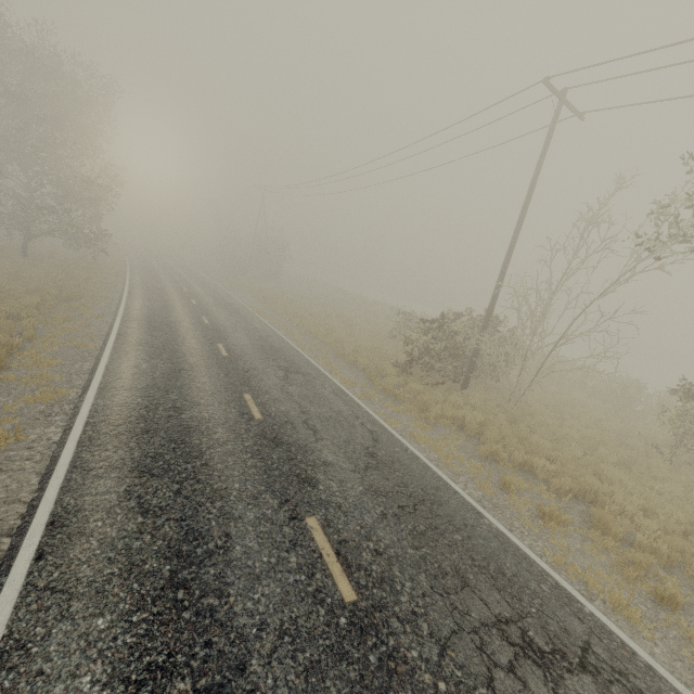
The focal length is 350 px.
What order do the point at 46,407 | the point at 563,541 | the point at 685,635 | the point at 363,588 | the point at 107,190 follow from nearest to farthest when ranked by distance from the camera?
the point at 363,588
the point at 685,635
the point at 563,541
the point at 46,407
the point at 107,190

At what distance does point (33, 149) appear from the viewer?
19.8 meters

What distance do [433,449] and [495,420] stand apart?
442 centimetres

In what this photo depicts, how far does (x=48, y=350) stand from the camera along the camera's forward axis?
420 inches

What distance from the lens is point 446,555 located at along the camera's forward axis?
18.2ft

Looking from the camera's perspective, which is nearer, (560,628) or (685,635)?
(560,628)

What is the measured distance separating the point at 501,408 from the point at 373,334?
1045 cm

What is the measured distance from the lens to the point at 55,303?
15.5m

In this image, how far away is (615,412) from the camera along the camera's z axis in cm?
1638

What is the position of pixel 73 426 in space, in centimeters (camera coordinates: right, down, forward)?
(-555, 161, 703)

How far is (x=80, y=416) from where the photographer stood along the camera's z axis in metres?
7.39

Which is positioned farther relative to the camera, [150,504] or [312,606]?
[150,504]

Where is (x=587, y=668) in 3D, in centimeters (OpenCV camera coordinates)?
(296, 396, 427)

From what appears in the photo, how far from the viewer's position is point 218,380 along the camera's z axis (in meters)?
10.5

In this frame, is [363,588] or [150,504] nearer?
[363,588]

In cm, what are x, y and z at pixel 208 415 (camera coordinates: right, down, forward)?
(-330, 164, 829)

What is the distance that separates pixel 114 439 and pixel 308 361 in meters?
8.45

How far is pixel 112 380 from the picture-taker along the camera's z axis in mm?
9289

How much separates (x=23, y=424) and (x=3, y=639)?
493cm

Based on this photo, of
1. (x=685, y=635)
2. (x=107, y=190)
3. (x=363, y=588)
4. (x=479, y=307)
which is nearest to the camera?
(x=363, y=588)

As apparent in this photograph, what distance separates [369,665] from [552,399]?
16176 millimetres
